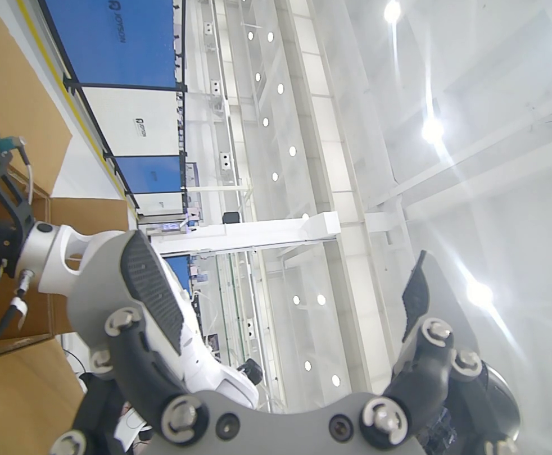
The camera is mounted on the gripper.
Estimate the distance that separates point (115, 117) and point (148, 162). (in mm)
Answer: 968 millimeters
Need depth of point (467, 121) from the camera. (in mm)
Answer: 3827 millimeters
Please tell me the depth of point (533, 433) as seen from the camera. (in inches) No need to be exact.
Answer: 120 inches
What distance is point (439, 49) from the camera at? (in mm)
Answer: 3996 millimeters
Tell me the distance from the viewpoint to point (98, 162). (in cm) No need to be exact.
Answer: 342 centimeters
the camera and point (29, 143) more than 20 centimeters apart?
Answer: yes
